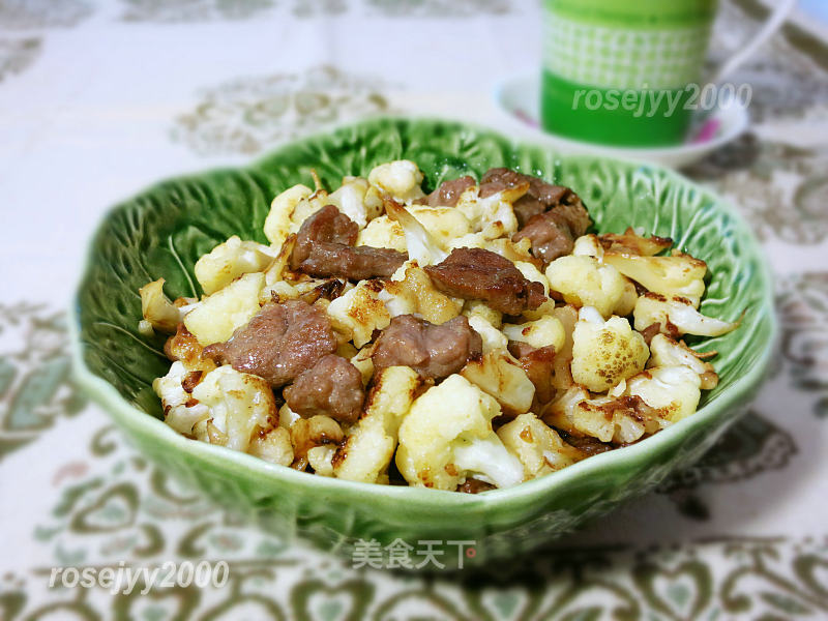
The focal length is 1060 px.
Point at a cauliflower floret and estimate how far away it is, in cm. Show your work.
Position in the image: (640, 405)
Opposite edges: (575, 429), (699, 383)
Apparent size = √((699 - 575)² + (429 - 383)²) = 132 px
True size ≈ 4.0 cm
Distance = focal length · true size / apparent size = 1060 · 4.0 / 132 = 32.1 cm
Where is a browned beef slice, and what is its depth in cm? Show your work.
Position in the image: (277, 343)
Opposite edges: (205, 355), (331, 328)
Apparent size = √((331 - 205)² + (355 - 328)²) = 129 px
True size ≈ 4.0 cm
Distance = focal length · true size / apparent size = 1060 · 4.0 / 129 = 32.9 cm
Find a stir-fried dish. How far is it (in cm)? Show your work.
Position in the image: (433, 334)
Opposite edges: (143, 330), (735, 326)
Apparent size = √((735 - 143)² + (330 - 326)²) = 592 px
True size ≈ 18.7 cm
Distance = focal length · true size / apparent size = 1060 · 18.7 / 592 = 33.5 cm
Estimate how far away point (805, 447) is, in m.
0.382
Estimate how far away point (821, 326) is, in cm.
43.8
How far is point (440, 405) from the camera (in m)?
0.301
